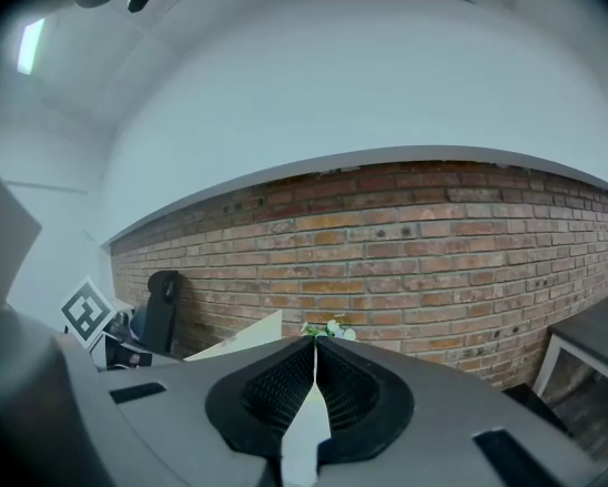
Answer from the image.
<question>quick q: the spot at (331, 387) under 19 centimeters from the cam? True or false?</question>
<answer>true</answer>
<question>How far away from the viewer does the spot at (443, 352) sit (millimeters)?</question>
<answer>418 millimeters</answer>
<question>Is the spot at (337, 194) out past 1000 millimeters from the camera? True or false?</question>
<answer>false</answer>
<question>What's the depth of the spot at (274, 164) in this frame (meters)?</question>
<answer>0.500 meters</answer>
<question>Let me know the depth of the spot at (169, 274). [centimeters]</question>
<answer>75.4 centimeters</answer>
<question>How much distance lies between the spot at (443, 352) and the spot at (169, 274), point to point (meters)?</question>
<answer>1.278 meters</answer>
